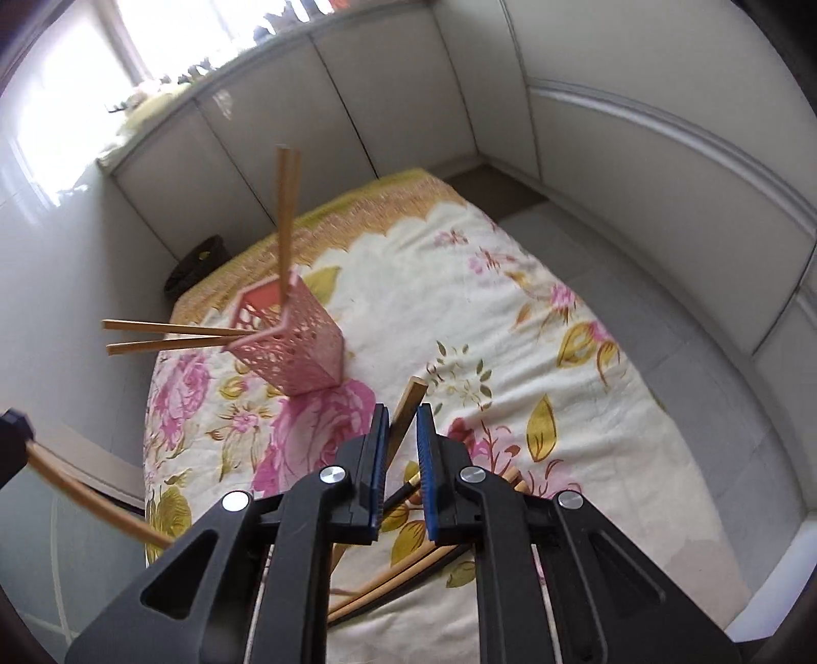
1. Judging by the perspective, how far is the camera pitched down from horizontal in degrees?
48
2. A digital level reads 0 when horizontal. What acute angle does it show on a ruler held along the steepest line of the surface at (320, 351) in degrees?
89
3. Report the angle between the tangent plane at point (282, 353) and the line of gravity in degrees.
2
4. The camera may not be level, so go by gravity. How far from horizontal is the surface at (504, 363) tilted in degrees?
0
